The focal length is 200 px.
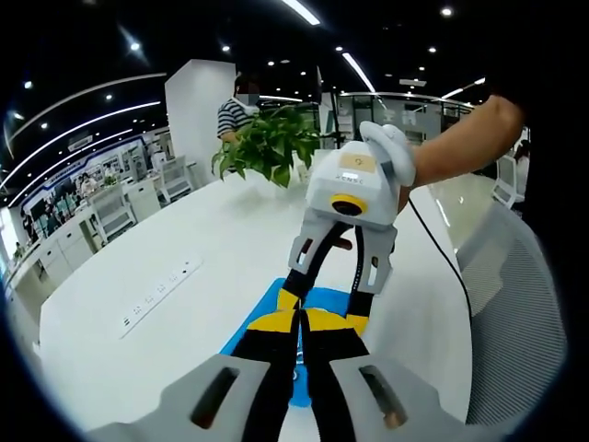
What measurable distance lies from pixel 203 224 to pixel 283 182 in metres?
0.311

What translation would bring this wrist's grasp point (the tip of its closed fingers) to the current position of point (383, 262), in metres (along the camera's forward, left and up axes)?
(0.045, -0.073, 0.022)

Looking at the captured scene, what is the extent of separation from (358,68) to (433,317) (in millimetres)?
5267

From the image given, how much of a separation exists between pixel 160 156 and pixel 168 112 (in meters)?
0.891

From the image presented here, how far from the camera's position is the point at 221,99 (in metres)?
2.667

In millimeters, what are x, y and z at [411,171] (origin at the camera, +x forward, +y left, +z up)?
(120, -82, 36)

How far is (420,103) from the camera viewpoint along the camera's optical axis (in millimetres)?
4136

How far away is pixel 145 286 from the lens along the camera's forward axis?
1.140ft

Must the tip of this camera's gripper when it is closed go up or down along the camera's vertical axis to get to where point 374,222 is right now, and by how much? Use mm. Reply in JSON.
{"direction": "up", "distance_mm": 58}

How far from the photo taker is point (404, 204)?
0.194 meters

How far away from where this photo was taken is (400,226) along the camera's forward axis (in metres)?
0.470

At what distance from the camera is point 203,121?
2510 millimetres

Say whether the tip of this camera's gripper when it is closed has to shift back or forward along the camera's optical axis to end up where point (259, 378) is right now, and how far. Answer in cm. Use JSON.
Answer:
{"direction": "back", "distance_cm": 7.0}

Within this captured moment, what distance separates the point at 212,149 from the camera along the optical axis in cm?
270.5

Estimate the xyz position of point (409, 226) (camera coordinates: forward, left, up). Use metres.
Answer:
(0.465, -0.298, -0.014)

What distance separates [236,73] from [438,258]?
13.483ft

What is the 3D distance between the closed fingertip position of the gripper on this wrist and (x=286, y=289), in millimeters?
68

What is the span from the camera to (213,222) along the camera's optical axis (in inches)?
24.45

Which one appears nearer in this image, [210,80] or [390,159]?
[390,159]

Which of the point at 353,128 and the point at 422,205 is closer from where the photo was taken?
the point at 422,205

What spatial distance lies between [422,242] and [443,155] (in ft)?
0.937

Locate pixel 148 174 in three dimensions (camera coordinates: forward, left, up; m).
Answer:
(2.292, 2.325, 0.732)

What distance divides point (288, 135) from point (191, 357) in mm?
638

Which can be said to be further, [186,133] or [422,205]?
[186,133]

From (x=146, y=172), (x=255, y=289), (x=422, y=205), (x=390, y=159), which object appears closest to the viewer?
(x=390, y=159)

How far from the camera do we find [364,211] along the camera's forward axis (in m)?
0.134

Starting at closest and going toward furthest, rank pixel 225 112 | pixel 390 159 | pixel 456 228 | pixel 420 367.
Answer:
pixel 390 159 → pixel 420 367 → pixel 225 112 → pixel 456 228
